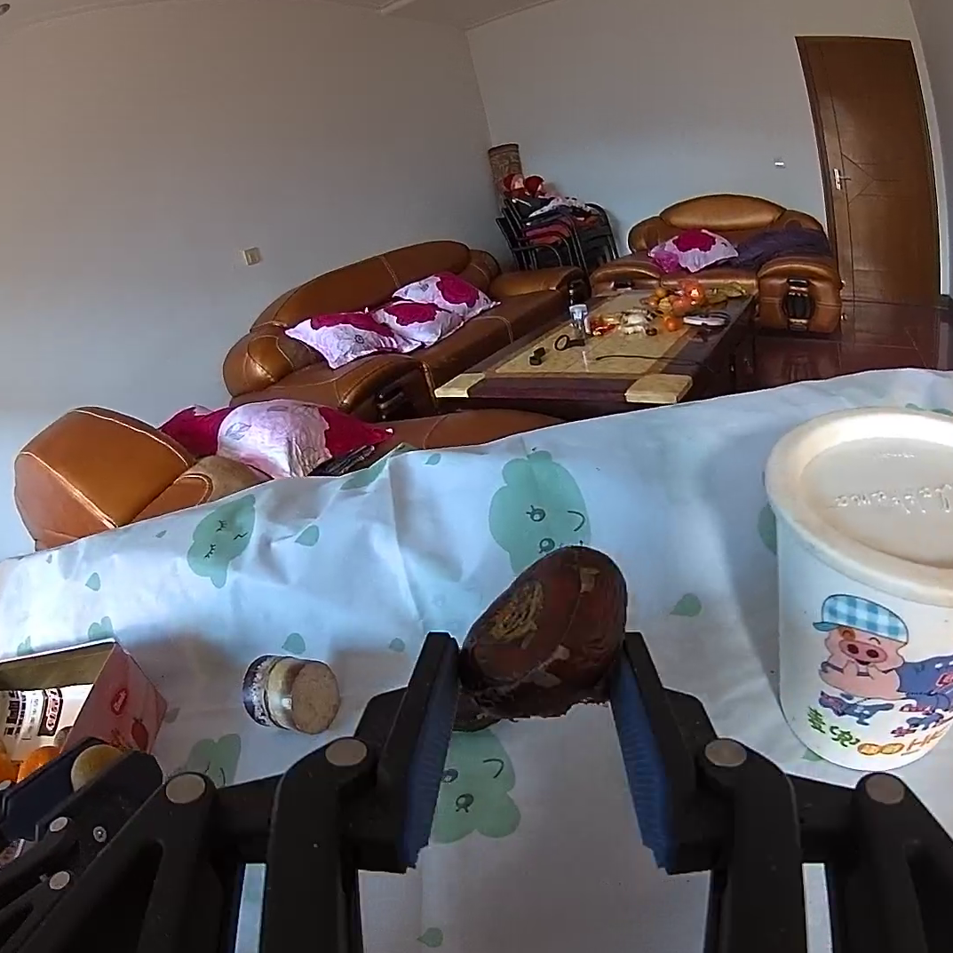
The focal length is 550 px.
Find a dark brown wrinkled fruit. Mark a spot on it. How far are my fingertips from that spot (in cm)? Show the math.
Where the fingertips would meet: pixel (534, 658), depth ≈ 12.9 cm
Dark brown wrinkled fruit: pixel (540, 651), depth ≈ 10.5 cm
Ahead = object depth − fingertip depth = 10.5 − 12.9 = -2.4 cm
Right of the fingertips ≈ 0.1 cm
Down from the fingertips ≈ -0.8 cm
Total distance = √(ahead² + right² + down²) = √((-2.4)² + 0.1² + (-0.8)²) = 2.5 cm
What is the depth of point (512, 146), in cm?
385.7
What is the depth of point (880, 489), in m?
0.137
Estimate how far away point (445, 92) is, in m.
3.357
